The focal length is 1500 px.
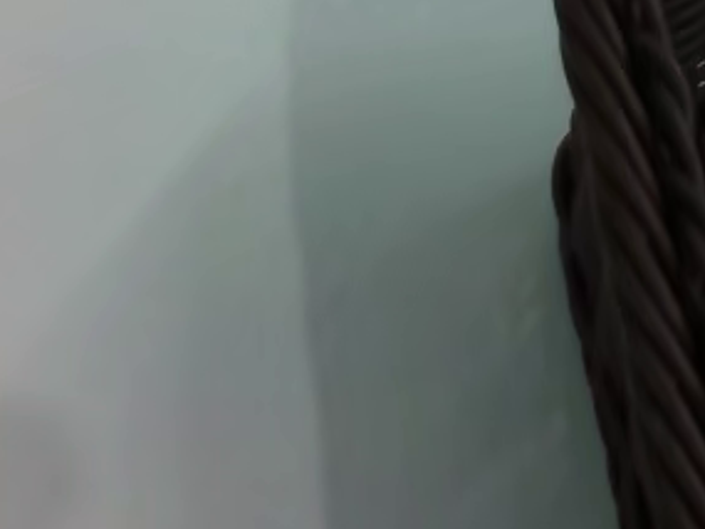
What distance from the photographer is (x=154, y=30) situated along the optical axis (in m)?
0.31

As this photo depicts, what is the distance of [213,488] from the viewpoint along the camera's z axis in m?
0.28

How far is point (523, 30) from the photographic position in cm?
32.4

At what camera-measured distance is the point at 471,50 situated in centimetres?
32.1

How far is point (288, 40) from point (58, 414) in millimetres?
92

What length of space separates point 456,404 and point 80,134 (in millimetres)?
92

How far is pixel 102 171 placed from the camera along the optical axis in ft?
0.98

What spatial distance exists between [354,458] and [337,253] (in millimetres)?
41

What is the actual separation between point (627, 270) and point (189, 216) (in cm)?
12.7

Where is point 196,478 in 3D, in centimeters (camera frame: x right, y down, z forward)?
(-2.8, 3.8, 27.8)

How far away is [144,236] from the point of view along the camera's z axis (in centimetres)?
29.6

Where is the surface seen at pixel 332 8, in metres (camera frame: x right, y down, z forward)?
(-0.004, -0.055, 0.321)

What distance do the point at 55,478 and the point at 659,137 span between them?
0.13m

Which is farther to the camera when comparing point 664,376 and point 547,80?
point 547,80

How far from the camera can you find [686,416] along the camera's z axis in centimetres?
18.5

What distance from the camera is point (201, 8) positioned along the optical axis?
0.32m

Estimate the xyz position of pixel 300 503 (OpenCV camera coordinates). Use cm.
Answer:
(-0.9, 4.3, 27.8)

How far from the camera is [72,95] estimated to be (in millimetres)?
306

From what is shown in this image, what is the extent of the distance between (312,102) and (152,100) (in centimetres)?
3.3

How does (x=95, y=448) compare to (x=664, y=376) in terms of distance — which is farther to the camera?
(x=95, y=448)
